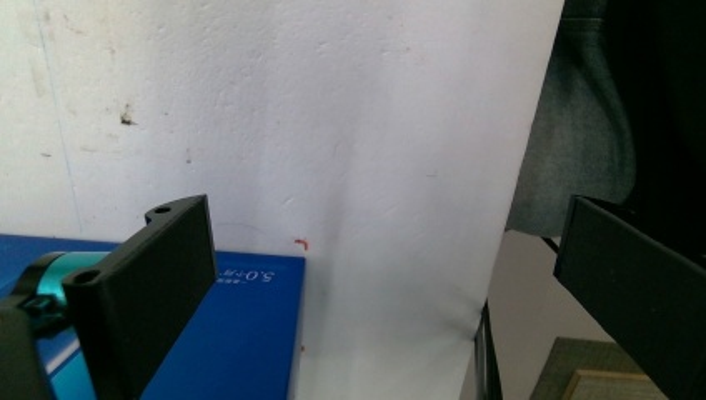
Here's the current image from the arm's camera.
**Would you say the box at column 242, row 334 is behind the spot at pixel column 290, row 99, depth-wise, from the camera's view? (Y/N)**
N.

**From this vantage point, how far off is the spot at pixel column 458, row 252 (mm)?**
264 mm.

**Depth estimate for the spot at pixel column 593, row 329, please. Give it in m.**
1.071 m.

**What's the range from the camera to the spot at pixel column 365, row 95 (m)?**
0.222 m.

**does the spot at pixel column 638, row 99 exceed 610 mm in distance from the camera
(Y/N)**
N.

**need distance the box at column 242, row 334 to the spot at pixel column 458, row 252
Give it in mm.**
160 mm.

